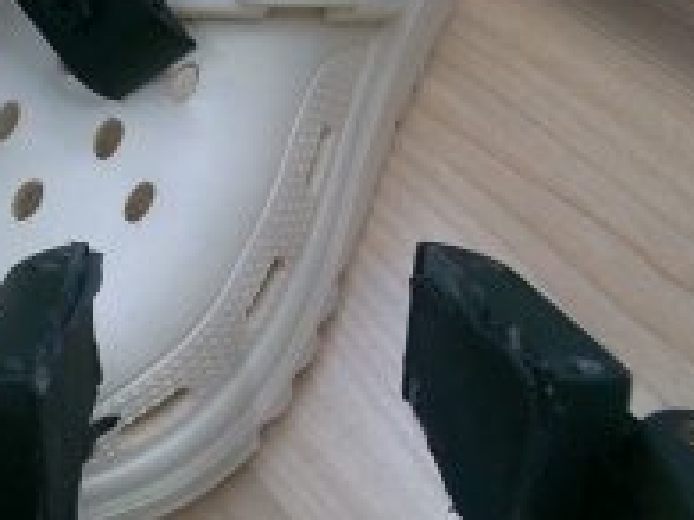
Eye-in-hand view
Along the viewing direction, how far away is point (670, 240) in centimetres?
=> About 22 centimetres
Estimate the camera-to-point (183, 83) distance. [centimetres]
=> About 17 centimetres
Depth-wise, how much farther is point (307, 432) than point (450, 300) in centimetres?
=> About 10 centimetres
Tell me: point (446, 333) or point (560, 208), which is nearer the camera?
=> Point (446, 333)
